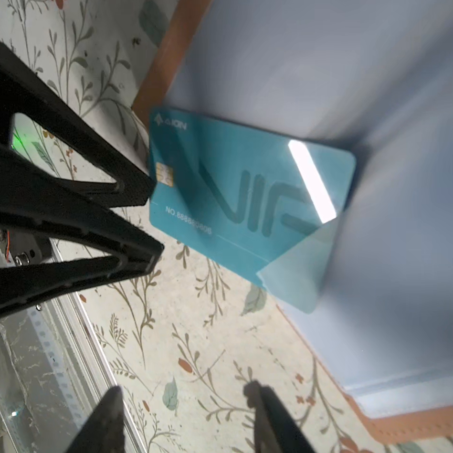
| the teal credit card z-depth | 4.7 inches. |
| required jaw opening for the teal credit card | 2.2 inches. |
